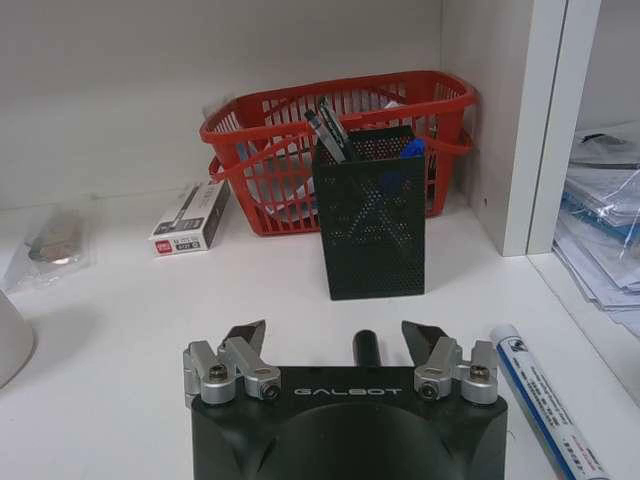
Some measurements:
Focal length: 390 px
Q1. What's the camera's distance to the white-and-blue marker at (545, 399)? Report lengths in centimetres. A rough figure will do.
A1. 19 cm

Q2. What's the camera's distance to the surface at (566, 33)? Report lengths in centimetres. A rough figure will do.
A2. 23 cm

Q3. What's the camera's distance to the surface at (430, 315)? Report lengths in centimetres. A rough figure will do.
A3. 27 cm

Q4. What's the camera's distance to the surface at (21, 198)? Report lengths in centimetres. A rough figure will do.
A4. 58 cm

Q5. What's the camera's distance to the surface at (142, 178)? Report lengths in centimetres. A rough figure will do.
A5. 55 cm

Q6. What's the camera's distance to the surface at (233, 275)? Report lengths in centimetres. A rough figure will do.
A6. 35 cm

